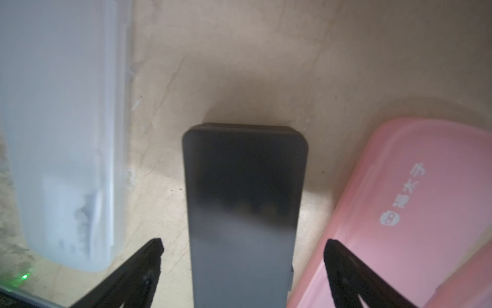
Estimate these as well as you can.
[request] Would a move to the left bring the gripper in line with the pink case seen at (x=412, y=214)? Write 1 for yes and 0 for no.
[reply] 0
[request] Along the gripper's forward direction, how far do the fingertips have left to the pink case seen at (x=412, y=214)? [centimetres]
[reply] 1.3 cm
